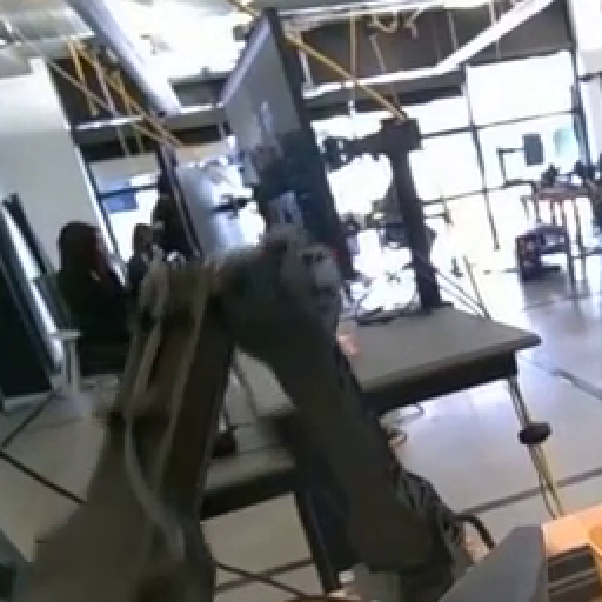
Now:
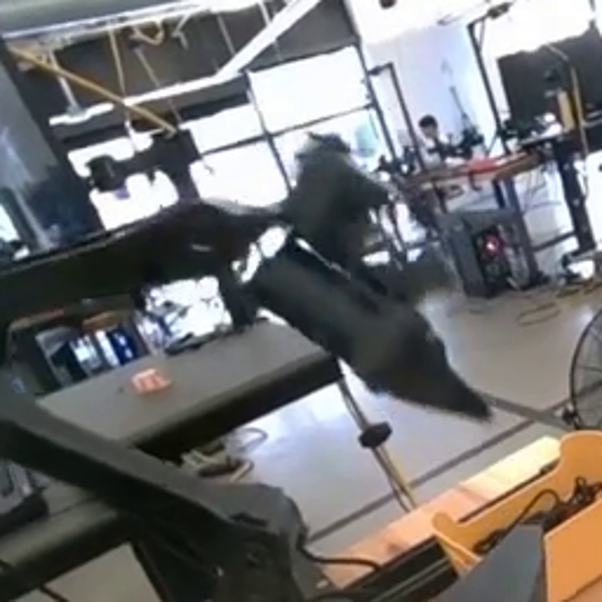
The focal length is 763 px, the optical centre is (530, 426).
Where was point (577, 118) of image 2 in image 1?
out of view
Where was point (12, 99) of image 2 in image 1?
[278, 77]
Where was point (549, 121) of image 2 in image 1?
out of view
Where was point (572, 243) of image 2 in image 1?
out of view
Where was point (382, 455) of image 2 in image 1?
[537, 453]
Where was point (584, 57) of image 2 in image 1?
out of view
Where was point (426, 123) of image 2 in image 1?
out of view
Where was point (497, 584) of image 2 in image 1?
on the gripper
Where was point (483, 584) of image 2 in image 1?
on the gripper
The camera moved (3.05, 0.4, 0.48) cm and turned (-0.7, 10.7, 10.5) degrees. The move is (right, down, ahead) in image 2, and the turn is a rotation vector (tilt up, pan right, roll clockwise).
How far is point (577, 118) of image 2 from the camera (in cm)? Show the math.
In image 1: out of view, so can't triangulate
Depth ~ 447.1 cm
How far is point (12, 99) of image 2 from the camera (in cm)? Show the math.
In image 1: (278, 77)
Lens distortion: too large to triangulate
Depth ~ 91.9 cm
